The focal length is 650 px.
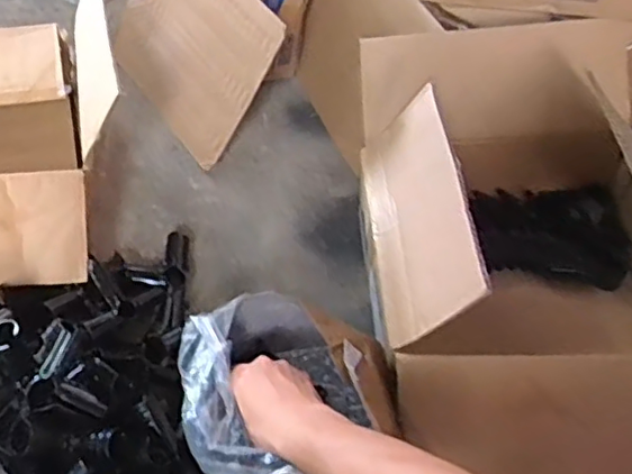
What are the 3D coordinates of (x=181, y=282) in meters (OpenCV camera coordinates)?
(-0.170, 0.054, 0.814)

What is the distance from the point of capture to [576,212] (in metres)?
0.89

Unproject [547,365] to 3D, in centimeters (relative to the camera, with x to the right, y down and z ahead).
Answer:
(20.3, 11.1, 68.0)

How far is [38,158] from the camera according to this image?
0.93 meters

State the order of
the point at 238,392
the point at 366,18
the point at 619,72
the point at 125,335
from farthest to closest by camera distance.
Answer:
the point at 366,18 > the point at 619,72 > the point at 125,335 > the point at 238,392

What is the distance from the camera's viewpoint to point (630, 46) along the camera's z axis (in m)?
0.82

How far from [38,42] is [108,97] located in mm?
259

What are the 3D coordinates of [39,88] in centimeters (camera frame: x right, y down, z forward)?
(-37.3, -19.9, 81.6)

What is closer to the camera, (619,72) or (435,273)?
(435,273)

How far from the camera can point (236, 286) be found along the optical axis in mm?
863

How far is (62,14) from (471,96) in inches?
27.59

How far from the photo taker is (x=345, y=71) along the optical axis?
1.04 m

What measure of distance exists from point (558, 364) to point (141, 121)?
0.63 metres

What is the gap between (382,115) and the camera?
0.83m

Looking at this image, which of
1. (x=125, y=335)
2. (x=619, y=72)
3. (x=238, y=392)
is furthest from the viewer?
(x=619, y=72)

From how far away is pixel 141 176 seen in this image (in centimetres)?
91.6

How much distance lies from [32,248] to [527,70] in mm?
643

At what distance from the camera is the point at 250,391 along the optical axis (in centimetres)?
66.8

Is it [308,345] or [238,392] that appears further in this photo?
[308,345]

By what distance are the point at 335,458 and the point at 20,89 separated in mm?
598

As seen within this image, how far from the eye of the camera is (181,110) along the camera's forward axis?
948 millimetres

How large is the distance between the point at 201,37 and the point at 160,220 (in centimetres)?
27.1

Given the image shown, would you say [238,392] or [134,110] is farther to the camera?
[134,110]
